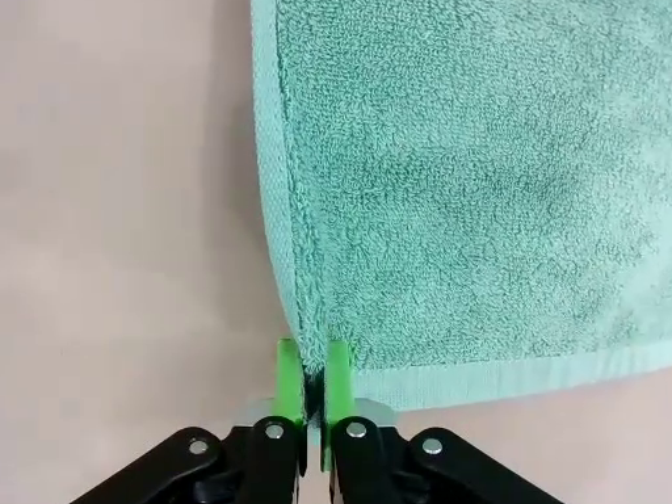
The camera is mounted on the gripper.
Question: Can you tell how far pixel <651, 269> is from the camera (metres)? Answer in JSON.
Answer: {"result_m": 0.168}

Question: Can you tell how far pixel <575, 236> is from the camera (metres)? Answer in JSON.
Answer: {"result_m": 0.158}

Question: Can you tell how far pixel <125, 479> is from the camera (metres)? Answer in JSON.
Answer: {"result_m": 0.082}

Question: Can you tell how far pixel <566, 378> is from the camera (metres)? Answer in JSON.
Answer: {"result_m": 0.180}

Question: Can you tell how far pixel <47, 173> is from the camera (metres)? Answer in JSON.
Answer: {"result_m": 0.143}

Question: Can you tell how far pixel <236, 211> is from the camera (metres)? Answer in JSON.
Answer: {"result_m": 0.156}

Question: what is distance between pixel <484, 361> and pixel <47, 173>
Measure in metres. Answer in JSON.
Answer: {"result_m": 0.172}

Question: What's the distance to pixel <484, 361> from the camera position (metres)? Answer in JSON.
Answer: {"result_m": 0.171}

